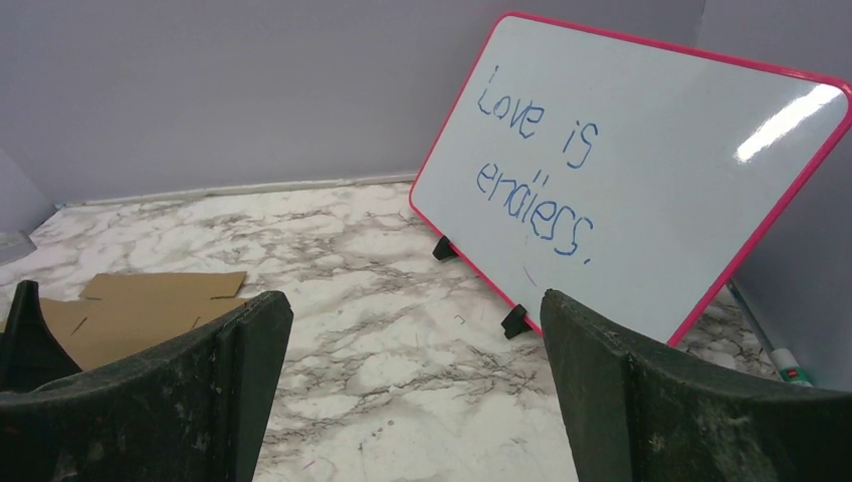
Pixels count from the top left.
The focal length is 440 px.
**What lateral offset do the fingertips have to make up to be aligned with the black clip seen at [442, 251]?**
2.4 cm right

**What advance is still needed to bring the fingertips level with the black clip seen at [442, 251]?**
28.1 cm

